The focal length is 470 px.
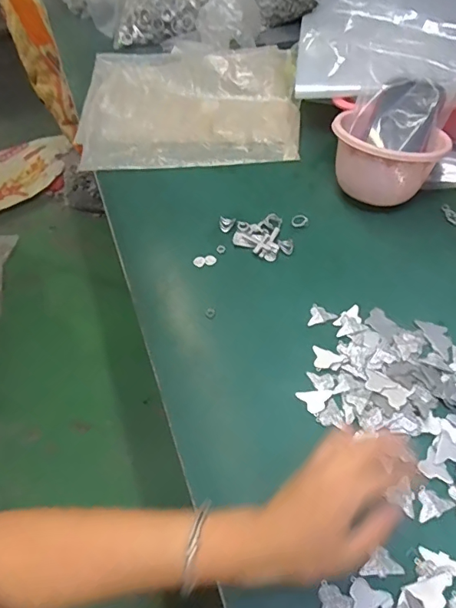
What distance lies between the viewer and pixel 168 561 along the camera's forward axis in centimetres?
33.1

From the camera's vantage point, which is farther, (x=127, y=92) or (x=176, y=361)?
(x=127, y=92)

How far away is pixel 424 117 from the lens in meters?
0.595

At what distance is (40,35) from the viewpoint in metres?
1.375

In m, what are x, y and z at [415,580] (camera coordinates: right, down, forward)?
(0.152, 0.223, 0.379)

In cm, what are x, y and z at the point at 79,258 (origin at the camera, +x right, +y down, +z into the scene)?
(-49.0, -15.1, 154.7)

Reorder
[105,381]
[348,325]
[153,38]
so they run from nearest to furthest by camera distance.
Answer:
1. [348,325]
2. [153,38]
3. [105,381]

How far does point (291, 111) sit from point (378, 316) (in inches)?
15.88

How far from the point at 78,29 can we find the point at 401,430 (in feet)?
3.340

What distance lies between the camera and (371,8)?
0.619 meters

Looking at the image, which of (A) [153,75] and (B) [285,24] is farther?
(B) [285,24]

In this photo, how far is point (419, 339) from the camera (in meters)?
0.516

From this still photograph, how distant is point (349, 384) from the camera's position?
0.488 meters

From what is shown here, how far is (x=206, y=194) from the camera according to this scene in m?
0.669

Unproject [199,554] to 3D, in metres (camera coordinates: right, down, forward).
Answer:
(-0.021, 0.179, 0.335)

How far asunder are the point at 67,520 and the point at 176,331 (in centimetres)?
29.2

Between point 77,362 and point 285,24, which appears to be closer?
point 285,24

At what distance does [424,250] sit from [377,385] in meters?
0.219

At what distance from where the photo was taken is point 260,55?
81.1 centimetres

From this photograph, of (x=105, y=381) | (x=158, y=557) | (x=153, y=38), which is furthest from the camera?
(x=105, y=381)

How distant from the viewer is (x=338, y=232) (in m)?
0.626

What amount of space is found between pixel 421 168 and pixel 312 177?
0.158 metres

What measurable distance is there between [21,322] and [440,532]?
1300 millimetres
